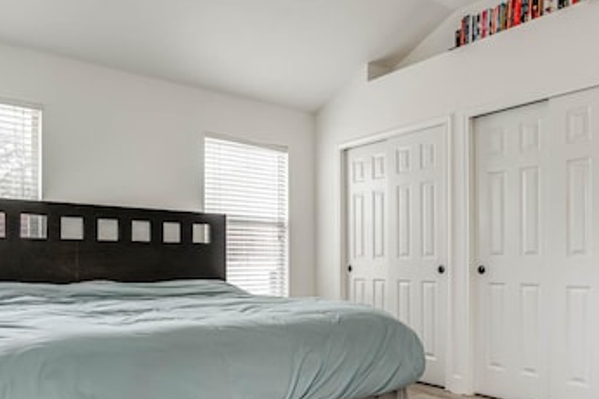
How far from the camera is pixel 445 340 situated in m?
3.95

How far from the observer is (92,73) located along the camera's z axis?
4.18 metres

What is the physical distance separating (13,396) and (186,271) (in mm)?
2797

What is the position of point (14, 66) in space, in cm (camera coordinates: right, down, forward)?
(-199, -91, 383)

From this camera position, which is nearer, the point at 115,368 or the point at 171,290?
the point at 115,368

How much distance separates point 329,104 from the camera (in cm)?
529

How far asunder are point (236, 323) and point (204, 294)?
1581 millimetres

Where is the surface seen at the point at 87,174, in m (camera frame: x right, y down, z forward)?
(-1.60, -0.17, 4.05)

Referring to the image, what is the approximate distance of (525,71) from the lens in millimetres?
3610

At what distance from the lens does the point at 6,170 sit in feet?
12.3

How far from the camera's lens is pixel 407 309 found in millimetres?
4313

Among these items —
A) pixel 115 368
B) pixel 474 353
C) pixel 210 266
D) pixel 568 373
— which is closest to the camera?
pixel 115 368

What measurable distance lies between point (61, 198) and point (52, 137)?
1.47 feet

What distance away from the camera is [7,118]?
382cm

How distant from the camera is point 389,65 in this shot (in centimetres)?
495

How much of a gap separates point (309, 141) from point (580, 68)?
2.69 meters

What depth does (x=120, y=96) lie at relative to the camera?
14.1 ft

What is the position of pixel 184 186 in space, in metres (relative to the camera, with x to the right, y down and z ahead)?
(-0.98, -0.09, 4.55)

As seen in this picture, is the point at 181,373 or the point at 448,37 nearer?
the point at 181,373

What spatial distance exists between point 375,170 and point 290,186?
3.06 ft

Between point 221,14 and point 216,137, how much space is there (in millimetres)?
1197

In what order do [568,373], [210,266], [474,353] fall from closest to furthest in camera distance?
[568,373]
[474,353]
[210,266]

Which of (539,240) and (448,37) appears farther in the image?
(448,37)
